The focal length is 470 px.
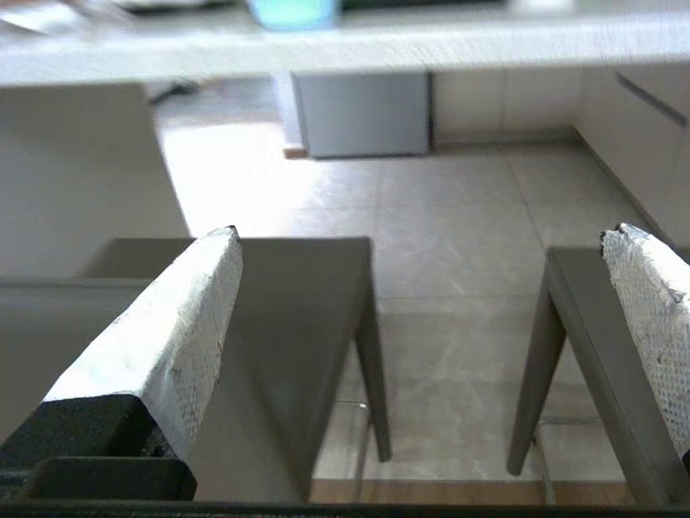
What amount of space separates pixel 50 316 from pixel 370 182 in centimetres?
192.9

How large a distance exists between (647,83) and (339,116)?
1313mm

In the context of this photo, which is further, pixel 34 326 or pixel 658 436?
pixel 658 436

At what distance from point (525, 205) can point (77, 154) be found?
5.008 ft

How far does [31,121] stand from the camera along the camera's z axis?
854 mm

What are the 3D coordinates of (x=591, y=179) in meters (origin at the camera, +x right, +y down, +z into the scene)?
(1.067, -0.343, 1.925)

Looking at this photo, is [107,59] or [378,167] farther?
[378,167]

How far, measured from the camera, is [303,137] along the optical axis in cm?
240.0

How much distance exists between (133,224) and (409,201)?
1125 millimetres

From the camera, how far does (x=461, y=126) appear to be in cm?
233.0

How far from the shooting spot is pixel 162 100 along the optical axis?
3455 millimetres

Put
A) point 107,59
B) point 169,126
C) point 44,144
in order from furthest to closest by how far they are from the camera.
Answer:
point 169,126
point 44,144
point 107,59

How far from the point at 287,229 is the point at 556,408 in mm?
1186

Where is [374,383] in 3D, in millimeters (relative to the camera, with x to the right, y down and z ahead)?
(55, 225, 838)

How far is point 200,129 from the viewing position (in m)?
2.893

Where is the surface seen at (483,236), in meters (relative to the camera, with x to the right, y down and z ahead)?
(0.514, -0.083, 1.687)

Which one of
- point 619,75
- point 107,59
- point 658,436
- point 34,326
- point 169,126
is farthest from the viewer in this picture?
point 169,126

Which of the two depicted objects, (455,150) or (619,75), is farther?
(455,150)

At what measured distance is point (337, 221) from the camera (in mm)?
1880

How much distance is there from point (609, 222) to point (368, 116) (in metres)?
1.197

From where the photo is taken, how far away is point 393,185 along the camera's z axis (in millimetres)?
2081

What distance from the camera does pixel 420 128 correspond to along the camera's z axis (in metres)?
2.271

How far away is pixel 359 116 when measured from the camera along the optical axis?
227.6 centimetres
